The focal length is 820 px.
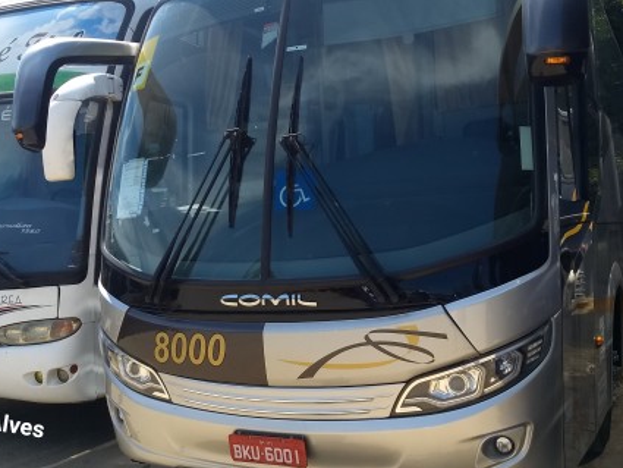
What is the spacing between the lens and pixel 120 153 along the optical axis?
15.0 feet

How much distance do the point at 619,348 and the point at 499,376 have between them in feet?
8.96

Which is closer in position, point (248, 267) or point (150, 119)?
point (248, 267)

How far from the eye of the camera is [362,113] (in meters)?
3.77

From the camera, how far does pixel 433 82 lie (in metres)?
3.73

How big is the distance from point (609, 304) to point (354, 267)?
2.31 metres

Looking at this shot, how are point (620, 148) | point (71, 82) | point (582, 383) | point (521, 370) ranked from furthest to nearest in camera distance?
point (620, 148) > point (71, 82) > point (582, 383) > point (521, 370)

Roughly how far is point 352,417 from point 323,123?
1325 millimetres

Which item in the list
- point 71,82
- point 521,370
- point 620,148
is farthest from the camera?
point 620,148

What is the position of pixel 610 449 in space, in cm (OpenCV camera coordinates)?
(201, 145, 554)

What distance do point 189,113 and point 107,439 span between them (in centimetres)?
304

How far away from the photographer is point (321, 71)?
12.8 feet

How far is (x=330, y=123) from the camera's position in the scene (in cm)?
381

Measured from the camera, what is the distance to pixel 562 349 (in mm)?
3599

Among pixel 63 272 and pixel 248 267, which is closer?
pixel 248 267

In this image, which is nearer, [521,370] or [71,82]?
[521,370]

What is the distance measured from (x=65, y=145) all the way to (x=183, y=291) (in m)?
1.37

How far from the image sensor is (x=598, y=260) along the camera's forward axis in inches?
186

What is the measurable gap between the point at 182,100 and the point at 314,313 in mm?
1467

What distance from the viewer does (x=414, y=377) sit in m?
3.38

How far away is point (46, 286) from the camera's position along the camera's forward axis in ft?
18.4

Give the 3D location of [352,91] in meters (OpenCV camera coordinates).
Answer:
(0.19, -0.67, 3.84)

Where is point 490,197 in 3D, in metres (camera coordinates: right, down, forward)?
(0.76, -0.16, 3.49)
